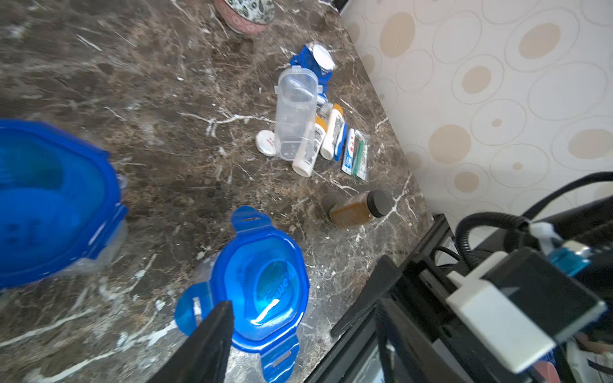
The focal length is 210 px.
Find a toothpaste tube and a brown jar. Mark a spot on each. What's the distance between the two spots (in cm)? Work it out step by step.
Toothpaste tube: pixel (350, 142), depth ≈ 49.2 cm
Brown jar: pixel (369, 205), depth ≈ 34.8 cm
Difference in the image plane ≈ 12.6 cm
Depth difference = 49.2 - 34.8 = 14.4 cm
Straight-line distance = √(difference in the image plane² + depth difference²) = √(12.6² + 14.4²) = 19.1 cm
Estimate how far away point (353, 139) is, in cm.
50.2
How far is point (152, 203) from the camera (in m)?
0.268
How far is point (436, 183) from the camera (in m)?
0.674
